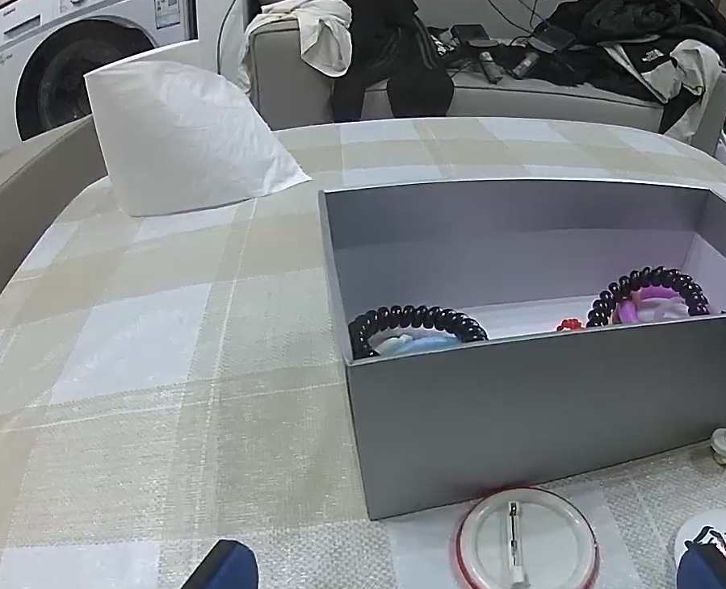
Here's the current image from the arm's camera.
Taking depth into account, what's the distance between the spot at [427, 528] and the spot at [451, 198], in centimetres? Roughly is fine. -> 12
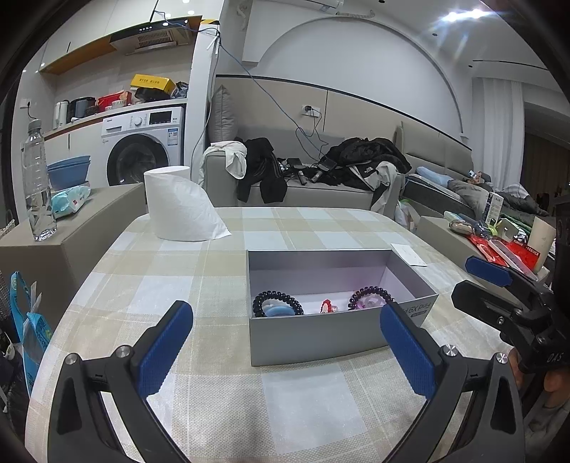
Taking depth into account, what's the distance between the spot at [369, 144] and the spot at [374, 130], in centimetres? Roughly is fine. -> 67
